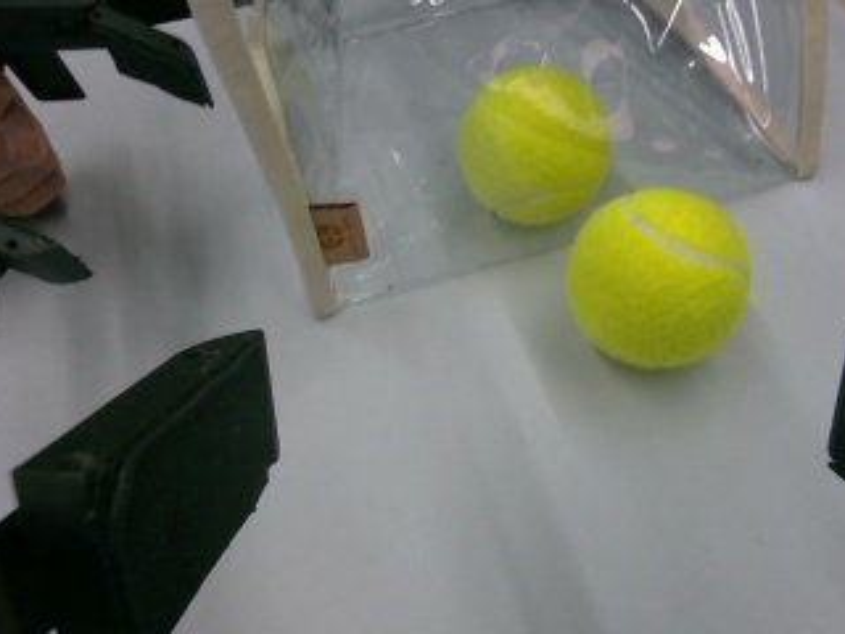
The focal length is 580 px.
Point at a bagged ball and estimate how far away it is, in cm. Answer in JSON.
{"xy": [534, 143], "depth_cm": 22.2}
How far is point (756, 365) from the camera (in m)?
0.232
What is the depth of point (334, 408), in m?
0.228
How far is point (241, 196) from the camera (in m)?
0.288
